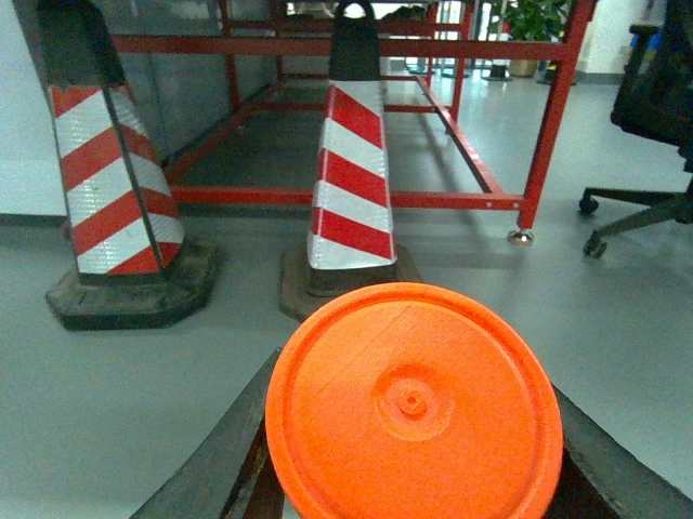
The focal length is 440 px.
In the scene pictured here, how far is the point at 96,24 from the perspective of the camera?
813mm

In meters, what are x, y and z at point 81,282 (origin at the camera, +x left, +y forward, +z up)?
(0.616, 0.984, -0.032)

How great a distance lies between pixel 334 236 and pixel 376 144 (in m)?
0.221

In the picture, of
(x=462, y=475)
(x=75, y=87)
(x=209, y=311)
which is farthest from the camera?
(x=209, y=311)

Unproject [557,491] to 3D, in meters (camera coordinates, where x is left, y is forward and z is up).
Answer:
(-0.031, 0.065, -0.034)

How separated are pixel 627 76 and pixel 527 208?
0.481 meters

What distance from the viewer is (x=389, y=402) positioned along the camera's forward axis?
66 mm

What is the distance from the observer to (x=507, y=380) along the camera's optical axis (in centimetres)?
6.7

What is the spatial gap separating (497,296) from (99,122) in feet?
3.183

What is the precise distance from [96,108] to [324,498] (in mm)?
975

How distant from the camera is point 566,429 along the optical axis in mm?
67

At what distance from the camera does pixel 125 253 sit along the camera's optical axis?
0.958m

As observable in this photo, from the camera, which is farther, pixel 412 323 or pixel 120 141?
pixel 120 141

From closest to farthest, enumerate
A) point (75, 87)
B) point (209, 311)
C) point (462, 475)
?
point (462, 475) → point (75, 87) → point (209, 311)

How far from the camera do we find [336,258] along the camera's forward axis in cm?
100.6

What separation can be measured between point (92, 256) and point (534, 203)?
1.176 metres

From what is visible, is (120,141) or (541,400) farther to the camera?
(120,141)

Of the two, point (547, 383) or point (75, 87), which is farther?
point (75, 87)

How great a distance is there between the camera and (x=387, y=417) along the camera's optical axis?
0.216 ft

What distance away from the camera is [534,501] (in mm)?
60

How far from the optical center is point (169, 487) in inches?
2.38

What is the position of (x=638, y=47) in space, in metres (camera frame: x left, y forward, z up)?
(-0.814, 1.228, 0.635)

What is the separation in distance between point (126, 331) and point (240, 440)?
103.3cm
